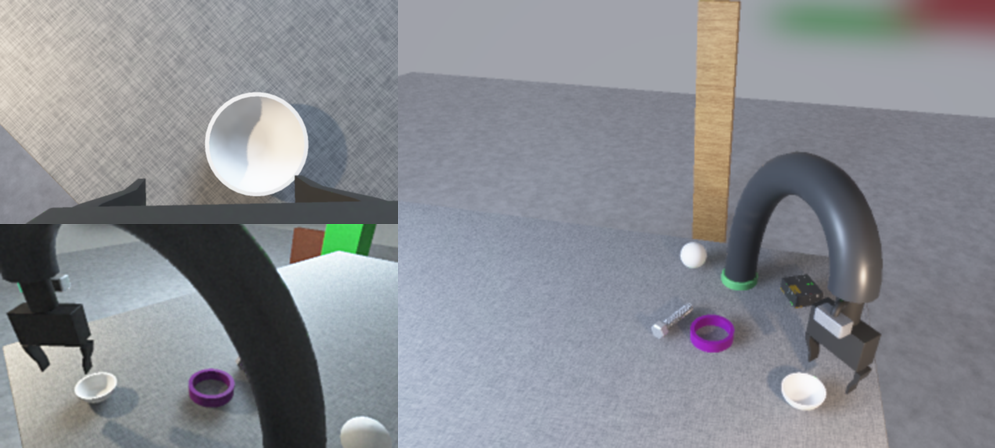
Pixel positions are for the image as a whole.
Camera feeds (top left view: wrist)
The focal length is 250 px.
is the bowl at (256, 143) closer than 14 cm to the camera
Nope.
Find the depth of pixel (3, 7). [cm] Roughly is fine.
~22 cm.
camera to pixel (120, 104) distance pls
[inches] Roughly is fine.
~9 in.
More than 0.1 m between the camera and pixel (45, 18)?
Yep.
